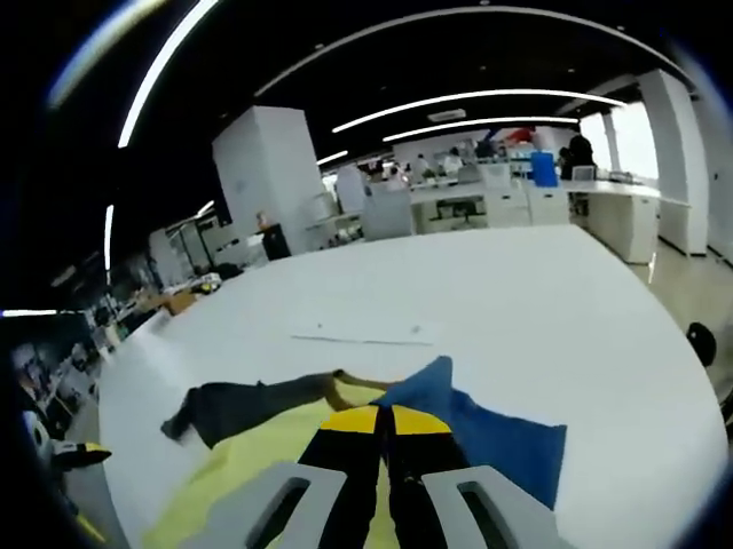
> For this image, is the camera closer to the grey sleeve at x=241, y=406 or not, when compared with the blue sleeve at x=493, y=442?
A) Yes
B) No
B) No
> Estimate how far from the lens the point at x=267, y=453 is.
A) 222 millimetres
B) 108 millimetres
A) 222 millimetres
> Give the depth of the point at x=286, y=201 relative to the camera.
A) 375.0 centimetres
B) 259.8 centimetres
B) 259.8 centimetres
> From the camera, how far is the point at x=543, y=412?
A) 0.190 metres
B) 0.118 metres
A) 0.190 metres
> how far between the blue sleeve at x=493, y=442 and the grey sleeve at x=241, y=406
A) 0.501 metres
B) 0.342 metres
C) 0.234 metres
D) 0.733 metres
B) 0.342 metres
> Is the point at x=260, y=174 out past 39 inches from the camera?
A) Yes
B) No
A) Yes
